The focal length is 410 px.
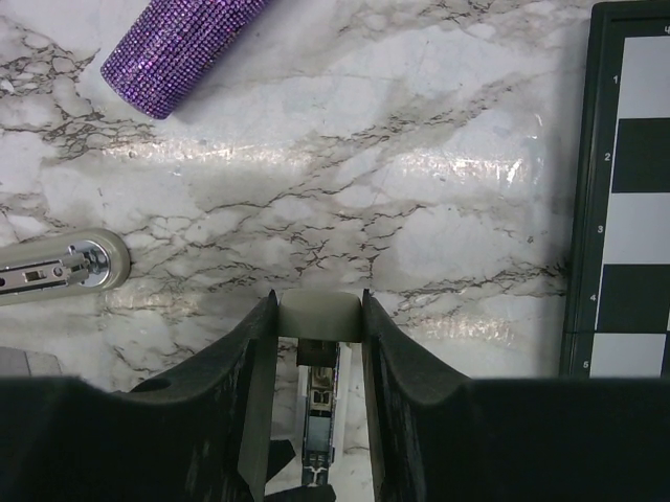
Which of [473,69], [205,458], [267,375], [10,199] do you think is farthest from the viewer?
[10,199]

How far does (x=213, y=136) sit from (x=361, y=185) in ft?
0.285

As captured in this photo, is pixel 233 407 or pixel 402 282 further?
pixel 402 282

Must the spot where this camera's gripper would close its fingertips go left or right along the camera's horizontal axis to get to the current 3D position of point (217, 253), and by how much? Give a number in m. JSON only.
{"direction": "left", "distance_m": 0.064}

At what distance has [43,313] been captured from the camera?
25.4 cm

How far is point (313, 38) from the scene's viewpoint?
215 millimetres

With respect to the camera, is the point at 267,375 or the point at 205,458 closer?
the point at 205,458

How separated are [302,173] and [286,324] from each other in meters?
0.115

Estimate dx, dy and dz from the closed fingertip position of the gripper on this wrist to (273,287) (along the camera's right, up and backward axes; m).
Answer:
(-0.032, 0.000, -0.093)

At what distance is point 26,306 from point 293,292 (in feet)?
0.706

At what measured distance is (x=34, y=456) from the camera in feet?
0.112

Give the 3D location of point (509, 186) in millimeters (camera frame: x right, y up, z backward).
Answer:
(93, 36, -223)

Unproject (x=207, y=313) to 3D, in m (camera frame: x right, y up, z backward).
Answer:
(-0.078, -0.036, -0.248)

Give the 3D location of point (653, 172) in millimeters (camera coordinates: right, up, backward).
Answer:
(154, 39, -197)

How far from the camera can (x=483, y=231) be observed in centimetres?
22.9

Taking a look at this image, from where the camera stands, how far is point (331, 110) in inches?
8.71

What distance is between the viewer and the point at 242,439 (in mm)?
89

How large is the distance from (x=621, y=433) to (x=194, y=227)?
0.234 meters

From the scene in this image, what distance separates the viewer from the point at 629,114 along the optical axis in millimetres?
194

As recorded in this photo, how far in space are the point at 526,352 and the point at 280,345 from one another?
0.146m

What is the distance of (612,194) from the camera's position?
201 millimetres

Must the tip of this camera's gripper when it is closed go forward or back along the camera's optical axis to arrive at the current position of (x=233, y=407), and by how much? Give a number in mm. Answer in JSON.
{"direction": "back", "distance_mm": 66}

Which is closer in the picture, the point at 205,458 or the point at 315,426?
the point at 205,458

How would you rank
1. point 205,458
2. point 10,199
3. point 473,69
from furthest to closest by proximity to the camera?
point 10,199, point 473,69, point 205,458

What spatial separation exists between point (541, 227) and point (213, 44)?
0.640 feet

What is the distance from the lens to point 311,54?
0.216 metres

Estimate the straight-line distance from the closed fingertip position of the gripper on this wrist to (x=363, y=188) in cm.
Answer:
9.9
